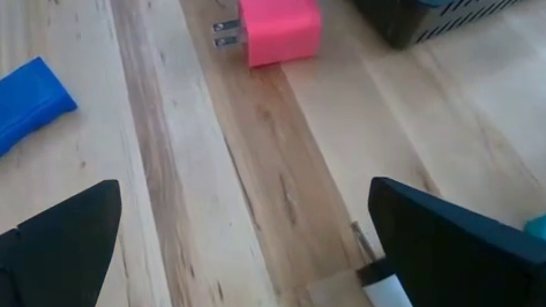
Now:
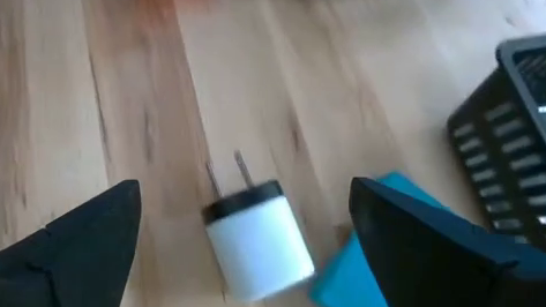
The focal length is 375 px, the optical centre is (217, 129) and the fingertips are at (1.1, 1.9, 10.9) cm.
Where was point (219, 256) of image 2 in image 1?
out of view
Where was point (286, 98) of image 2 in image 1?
[410, 150]
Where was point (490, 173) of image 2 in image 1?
out of view
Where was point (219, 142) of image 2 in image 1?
[355, 200]
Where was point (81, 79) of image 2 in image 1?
[219, 157]
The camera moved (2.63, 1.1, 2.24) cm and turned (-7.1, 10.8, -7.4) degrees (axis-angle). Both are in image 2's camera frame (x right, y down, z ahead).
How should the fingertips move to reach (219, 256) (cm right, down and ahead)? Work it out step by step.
Match in image 1: out of view, so can't triangulate
Depth: about 13.1 cm
Right of the camera = (x - centre x) * depth / focal length = (219 - 217) * 13.1 / 375 = 0.1 cm
Down from the camera = (y - centre y) * depth / focal length = (256 - 129) * 13.1 / 375 = 4.4 cm
Offset = (right, down, depth) - fingertips = (0.1, 4.4, 13.1) - (1.1, 1.9, 10.9) = (-1.0, 2.5, 2.2) cm
If I closed now, would that point be between the fingertips? no
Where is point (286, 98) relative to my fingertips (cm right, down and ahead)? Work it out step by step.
Match in image 1: (410, 150)
Lens distortion: small
Corrected for the turn = (410, 150) rotated by (7.1, -10.8, 7.4) degrees = (326, 122)
Parallax in x = 326 - 286 = 40 px
Pixels from centre = 326 - 217 = 109 px
Depth = (focal length * move right - pixels from centre * move ahead) / parallax = (375 * 2.63 - 109 * 2.24) / 40 = (986.25 - 244.16) / 40 = 742.09 / 40 = 18.6 cm
Right of the camera = (x - centre x) * depth / focal length = (286 - 217) * 18.6 / 375 = 3.4 cm
Down from the camera = (y - centre y) * depth / focal length = (98 - 129) * 18.6 / 375 = -1.5 cm
Offset = (right, down, depth) - fingertips = (3.4, -1.5, 18.6) - (1.1, 1.9, 10.9) = (2.3, -3.4, 7.7) cm
If I closed now, would that point be between the fingertips? no
